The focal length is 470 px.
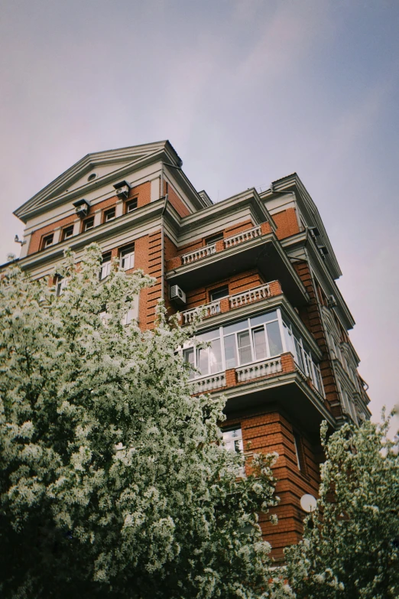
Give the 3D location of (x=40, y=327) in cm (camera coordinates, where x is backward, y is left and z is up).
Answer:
(-909, 309, -54)

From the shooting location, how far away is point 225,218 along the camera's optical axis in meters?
24.0

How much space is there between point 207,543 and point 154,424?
232 cm

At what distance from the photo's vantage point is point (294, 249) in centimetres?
2623

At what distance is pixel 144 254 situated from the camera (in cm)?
2283

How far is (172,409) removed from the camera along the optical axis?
9406mm

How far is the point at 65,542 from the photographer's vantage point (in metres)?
7.36

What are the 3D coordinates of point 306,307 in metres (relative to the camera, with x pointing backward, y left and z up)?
(-23.95, -5.51, -0.43)

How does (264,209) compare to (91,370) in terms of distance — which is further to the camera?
(264,209)

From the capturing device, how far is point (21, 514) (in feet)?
23.7

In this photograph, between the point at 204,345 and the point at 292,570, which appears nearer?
the point at 292,570

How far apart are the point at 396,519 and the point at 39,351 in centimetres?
821

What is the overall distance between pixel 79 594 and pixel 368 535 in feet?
19.6

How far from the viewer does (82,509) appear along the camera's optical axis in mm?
7414

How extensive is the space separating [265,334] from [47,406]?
1080 centimetres

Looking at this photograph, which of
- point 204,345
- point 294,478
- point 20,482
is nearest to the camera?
point 20,482

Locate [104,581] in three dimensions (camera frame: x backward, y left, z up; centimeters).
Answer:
(-708, 144, -427)

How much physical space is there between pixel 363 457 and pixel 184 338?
17.8 ft

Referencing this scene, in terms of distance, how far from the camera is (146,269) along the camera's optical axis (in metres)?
22.1

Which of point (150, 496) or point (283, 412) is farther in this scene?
point (283, 412)

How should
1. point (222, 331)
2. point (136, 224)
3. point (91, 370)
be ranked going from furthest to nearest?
point (136, 224) → point (222, 331) → point (91, 370)

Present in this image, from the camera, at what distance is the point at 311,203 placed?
31156 millimetres

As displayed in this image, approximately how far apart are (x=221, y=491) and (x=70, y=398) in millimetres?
3769
